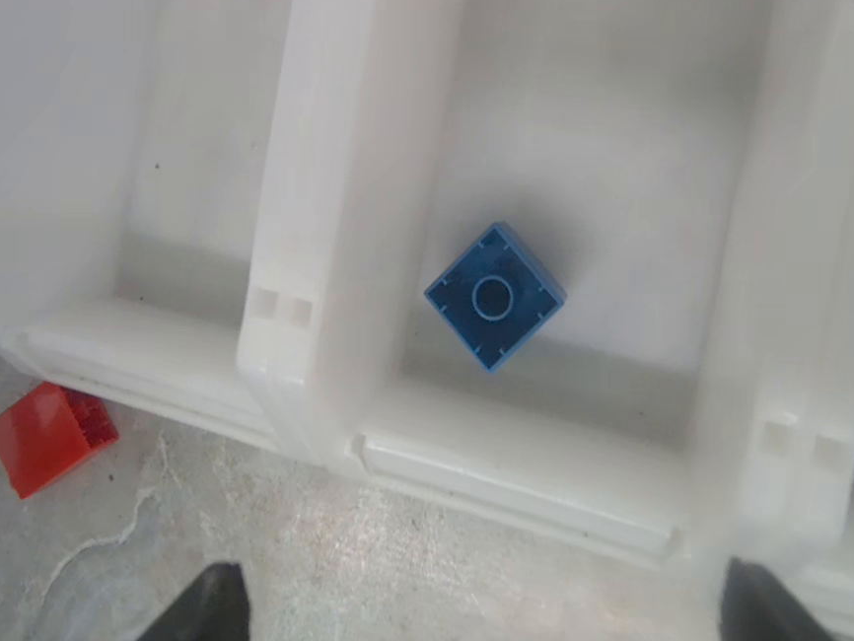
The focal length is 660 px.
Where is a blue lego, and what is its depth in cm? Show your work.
Pixel: (497, 294)
Edge pixels: (455, 332), (536, 258)
Size in pixels = sqrt((536 - 455)**2 + (332 - 258)**2) = 110 px
True size ~ 3.4 cm
Depth = focal length * true size / size in pixels = 660 * 3.4 / 110 = 20.4 cm
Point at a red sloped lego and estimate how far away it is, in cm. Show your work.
Pixel: (56, 426)
Edge pixels: (26, 396), (72, 467)
Size in pixels = sqrt((72 - 26)**2 + (467 - 396)**2) = 85 px
True size ~ 3.2 cm
Depth = focal length * true size / size in pixels = 660 * 3.2 / 85 = 24.8 cm
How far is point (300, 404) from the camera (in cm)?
16.8
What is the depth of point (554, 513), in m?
0.19
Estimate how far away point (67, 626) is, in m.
0.27
